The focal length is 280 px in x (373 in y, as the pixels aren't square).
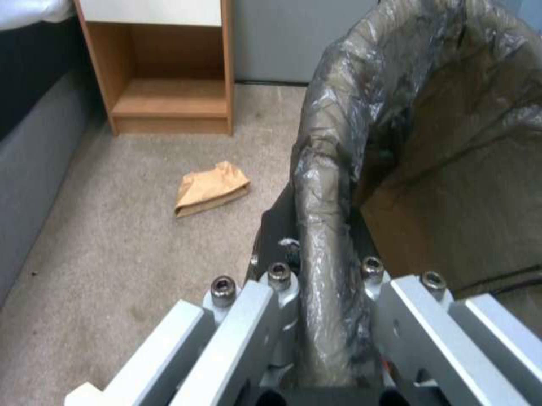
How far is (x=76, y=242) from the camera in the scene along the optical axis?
2.137ft

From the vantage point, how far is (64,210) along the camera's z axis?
70.4 cm

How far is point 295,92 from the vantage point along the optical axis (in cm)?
112.5

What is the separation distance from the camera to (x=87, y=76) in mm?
901

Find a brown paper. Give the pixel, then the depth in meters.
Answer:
(210, 188), 0.712 meters

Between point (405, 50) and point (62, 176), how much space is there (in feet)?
2.923

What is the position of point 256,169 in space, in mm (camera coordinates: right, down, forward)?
(-44, -85, 831)

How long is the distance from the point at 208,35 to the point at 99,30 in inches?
14.55

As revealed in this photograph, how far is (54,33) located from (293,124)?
700 mm

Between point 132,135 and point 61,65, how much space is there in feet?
0.747

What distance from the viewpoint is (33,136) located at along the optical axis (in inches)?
24.88

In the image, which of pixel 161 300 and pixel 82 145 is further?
pixel 82 145

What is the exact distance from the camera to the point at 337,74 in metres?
0.133

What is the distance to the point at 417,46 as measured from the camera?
0.154 meters

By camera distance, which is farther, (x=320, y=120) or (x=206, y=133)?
(x=206, y=133)

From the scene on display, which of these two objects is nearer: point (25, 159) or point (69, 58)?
point (25, 159)

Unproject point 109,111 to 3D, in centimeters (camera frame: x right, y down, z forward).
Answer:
(-50.1, -22.3, 85.7)

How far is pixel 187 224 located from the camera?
0.697 meters
